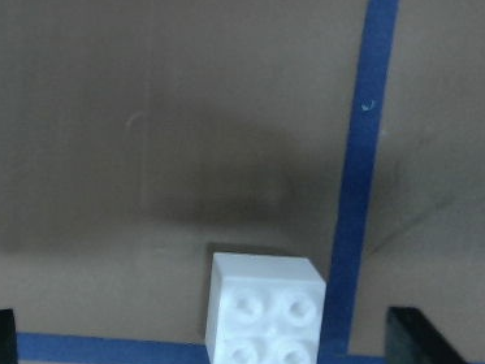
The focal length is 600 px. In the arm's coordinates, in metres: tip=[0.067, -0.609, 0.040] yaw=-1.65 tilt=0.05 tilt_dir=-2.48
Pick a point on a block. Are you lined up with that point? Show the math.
Block: pixel (267, 315)
Spot straight below the gripper: (190, 258)
Error right in the picture: about 0.021 m
Error up in the picture: about -0.009 m
Picture right, in the arm's axes = (cos(yaw), sin(yaw)) = (cos(-1.65), sin(-1.65)) = (-0.079, -0.997)
Picture up, in the arm's axes = (-sin(yaw), cos(yaw)) = (0.997, -0.079)
Move = error right * picture right + error up * picture up = 0.021 * (-0.079, -0.997) + (-0.009) * (0.997, -0.079) = (-0.011, -0.020) m
New position = tip + move = (0.067, -0.609) + (-0.011, -0.020) = (0.056, -0.629) m
Length of the move = sqrt((-0.011)^2 + (-0.020)^2) = 0.023 m
Lined up (within 0.02 m)? 0.023 >= 0.02, so no
